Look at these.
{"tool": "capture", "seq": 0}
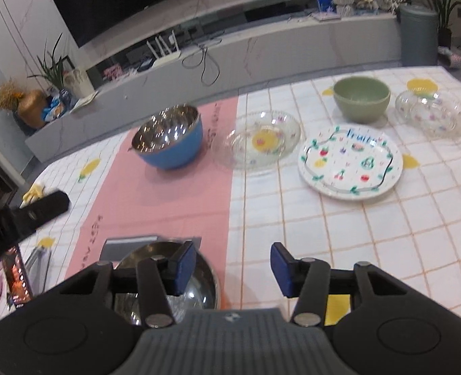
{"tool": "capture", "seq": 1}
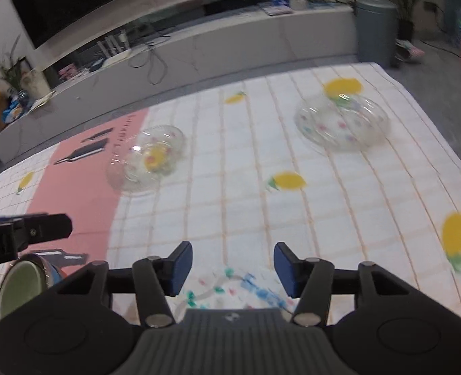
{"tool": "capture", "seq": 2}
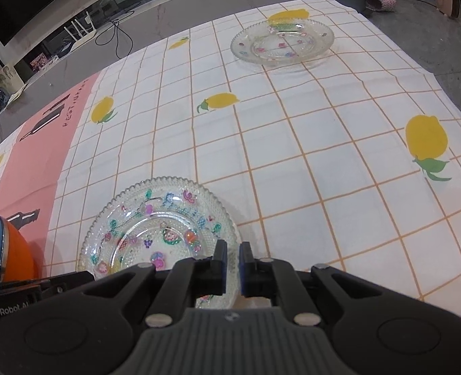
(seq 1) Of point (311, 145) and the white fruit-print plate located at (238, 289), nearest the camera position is the white fruit-print plate located at (238, 289).
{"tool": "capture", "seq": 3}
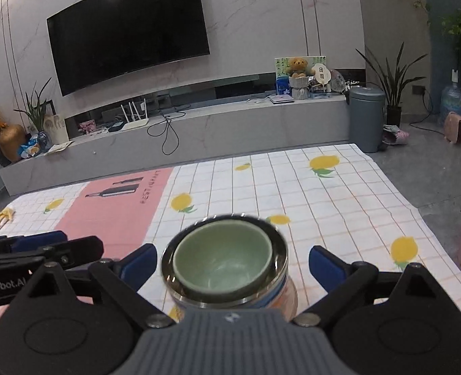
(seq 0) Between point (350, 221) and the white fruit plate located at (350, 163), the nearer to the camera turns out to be point (350, 221).
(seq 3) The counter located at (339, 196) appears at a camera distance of 47.3 centimetres.
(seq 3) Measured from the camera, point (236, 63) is 162.4 centimetres away.
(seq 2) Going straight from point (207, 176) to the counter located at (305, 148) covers 9.2 centimetres.
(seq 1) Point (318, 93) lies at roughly 41.4 centimetres from the camera.
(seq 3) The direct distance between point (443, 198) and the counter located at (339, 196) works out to 97.4 centimetres.
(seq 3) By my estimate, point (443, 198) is 94.3 centimetres from the camera.
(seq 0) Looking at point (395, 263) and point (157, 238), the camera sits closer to point (395, 263).
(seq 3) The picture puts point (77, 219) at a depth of 54.3 centimetres.
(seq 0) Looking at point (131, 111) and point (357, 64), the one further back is point (131, 111).
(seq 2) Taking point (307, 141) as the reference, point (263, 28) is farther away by 12.6 centimetres.
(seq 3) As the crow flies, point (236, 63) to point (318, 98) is 61.1 centimetres.
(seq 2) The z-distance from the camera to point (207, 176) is 23.1 centimetres.
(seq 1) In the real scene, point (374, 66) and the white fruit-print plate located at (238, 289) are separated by 52.5 centimetres, point to point.
